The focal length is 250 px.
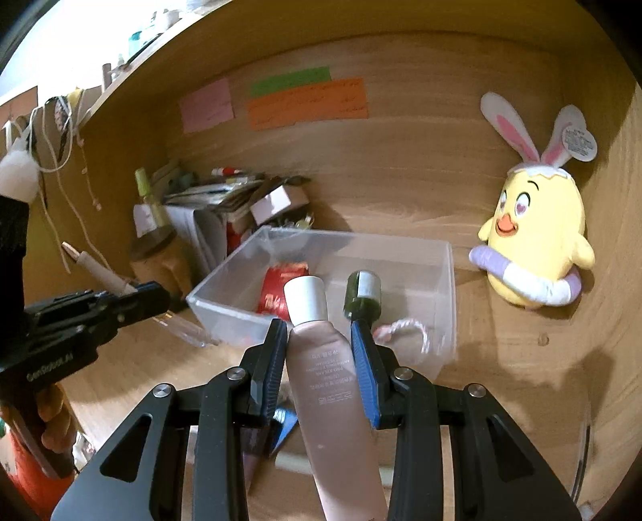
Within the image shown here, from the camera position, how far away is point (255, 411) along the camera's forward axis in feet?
0.213

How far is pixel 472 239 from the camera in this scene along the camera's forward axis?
0.353m

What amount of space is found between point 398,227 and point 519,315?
242 mm

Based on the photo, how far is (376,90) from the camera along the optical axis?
0.283 meters

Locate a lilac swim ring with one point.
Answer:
(493, 261)

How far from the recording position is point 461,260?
0.342 metres

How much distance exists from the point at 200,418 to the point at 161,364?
0.915 ft

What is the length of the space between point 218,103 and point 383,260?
16.18 inches

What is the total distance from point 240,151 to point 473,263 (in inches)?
17.05

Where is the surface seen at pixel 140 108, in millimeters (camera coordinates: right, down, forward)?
(-402, -358, 368)

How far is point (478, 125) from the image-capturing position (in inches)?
9.89

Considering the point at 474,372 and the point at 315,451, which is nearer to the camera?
the point at 315,451

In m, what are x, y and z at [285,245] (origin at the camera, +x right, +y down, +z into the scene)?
(-0.045, -0.030, 0.356)

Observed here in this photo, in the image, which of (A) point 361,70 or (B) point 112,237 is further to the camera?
(B) point 112,237

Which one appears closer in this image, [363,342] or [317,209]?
[363,342]

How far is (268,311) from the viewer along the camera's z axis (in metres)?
0.305

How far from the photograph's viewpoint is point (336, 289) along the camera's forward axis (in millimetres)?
336

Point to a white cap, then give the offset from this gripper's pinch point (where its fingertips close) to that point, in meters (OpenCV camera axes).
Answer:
(307, 300), offset (-0.006, -0.020, -0.011)

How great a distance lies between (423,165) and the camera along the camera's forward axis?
0.323 metres
